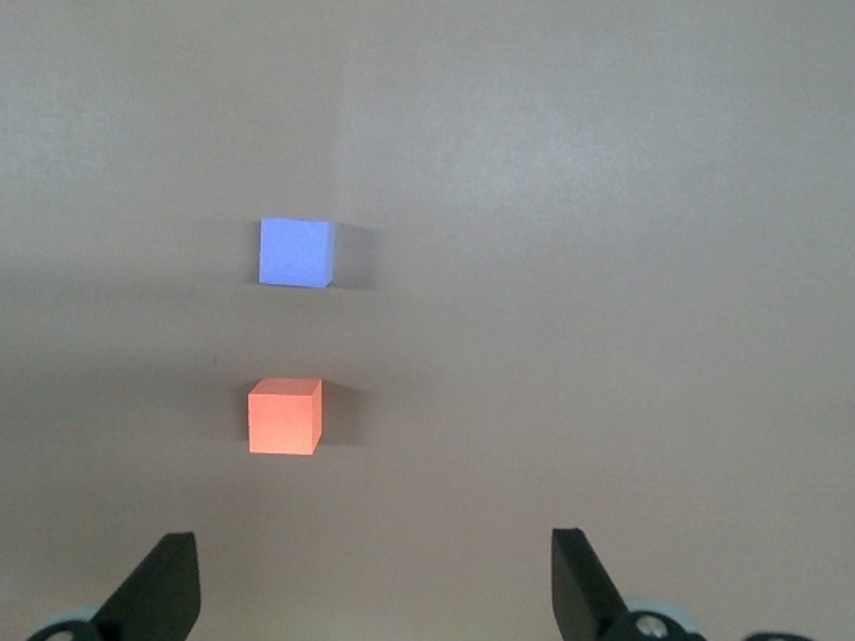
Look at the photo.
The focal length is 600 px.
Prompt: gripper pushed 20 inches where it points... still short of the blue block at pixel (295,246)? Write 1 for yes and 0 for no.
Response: 0

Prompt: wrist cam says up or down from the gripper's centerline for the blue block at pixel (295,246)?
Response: up

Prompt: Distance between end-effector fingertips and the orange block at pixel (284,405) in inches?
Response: 17.1 inches

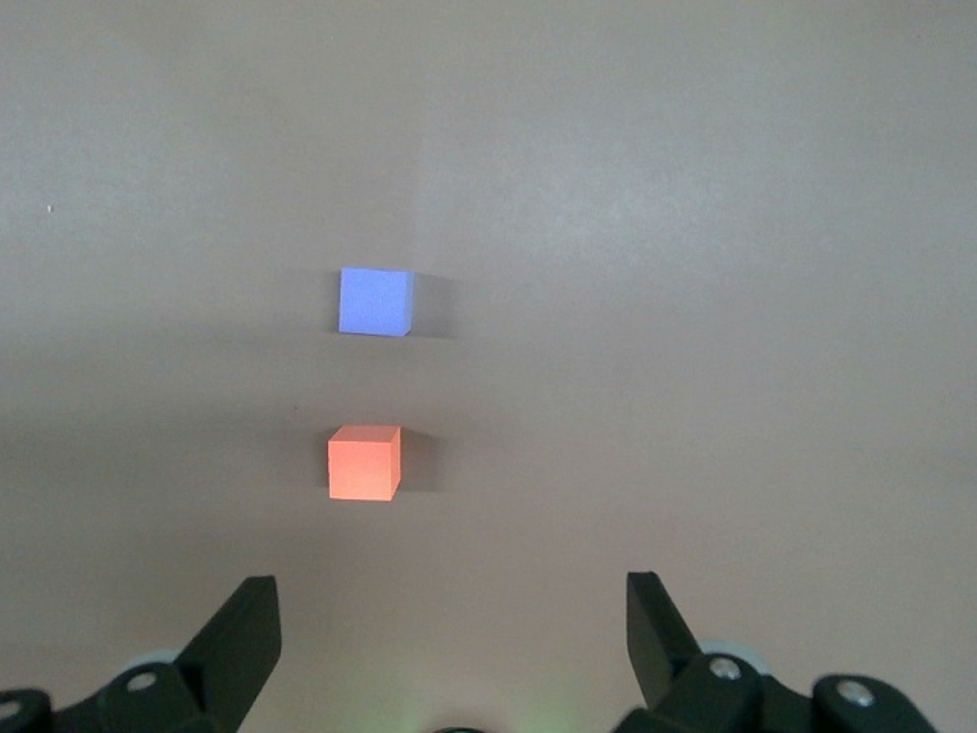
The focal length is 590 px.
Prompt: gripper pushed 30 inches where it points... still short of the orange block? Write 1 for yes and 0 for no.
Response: 0

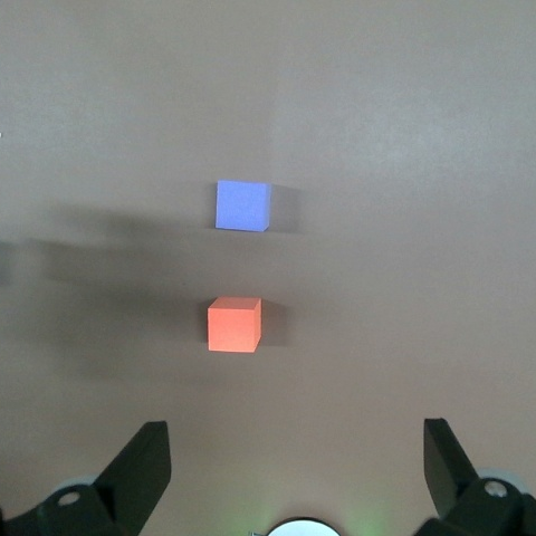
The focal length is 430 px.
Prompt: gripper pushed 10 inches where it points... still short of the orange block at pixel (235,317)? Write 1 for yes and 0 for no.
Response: 1

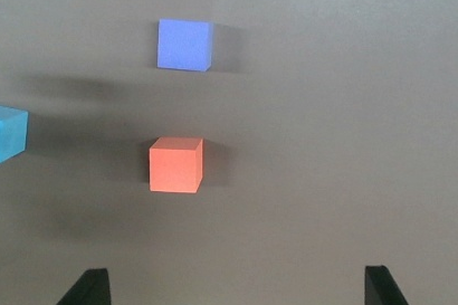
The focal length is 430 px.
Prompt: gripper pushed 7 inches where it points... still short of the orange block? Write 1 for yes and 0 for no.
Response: 1

